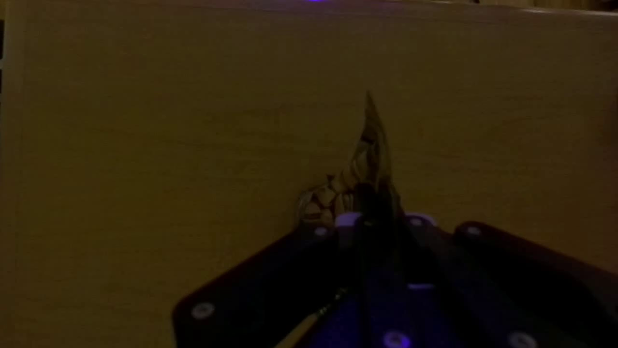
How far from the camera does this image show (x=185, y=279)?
0.28m

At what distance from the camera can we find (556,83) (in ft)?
1.09

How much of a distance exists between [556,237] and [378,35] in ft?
0.80

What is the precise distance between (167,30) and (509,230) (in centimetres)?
34.5

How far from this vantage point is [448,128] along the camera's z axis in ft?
1.04

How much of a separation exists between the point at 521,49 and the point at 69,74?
39.5 cm

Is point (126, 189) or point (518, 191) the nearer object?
point (126, 189)

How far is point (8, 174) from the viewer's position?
0.910ft

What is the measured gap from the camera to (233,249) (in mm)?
289

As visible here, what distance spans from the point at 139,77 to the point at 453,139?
0.27 metres

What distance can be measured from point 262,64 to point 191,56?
0.06m

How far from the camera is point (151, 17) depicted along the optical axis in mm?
297

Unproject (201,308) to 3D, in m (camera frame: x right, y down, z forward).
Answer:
(-0.026, 0.033, 0.086)

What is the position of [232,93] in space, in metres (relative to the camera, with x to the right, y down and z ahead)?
(-0.064, -0.068, 0.299)

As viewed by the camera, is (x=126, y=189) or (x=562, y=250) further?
(x=562, y=250)

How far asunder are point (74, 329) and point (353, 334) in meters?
0.28

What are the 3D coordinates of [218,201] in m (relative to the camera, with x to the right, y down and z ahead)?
(-0.074, 0.022, 0.291)

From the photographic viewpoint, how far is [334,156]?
30.4cm

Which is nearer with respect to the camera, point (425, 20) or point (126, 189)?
point (126, 189)

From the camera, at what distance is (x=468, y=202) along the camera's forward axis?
315 mm

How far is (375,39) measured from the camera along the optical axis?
31.7 centimetres
